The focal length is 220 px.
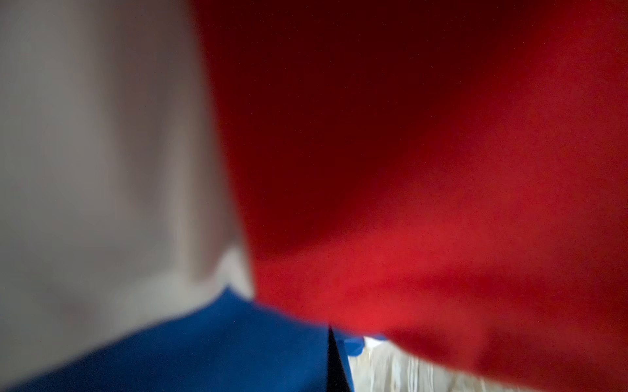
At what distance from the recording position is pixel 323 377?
0.065 metres

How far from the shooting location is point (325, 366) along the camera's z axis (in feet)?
0.226
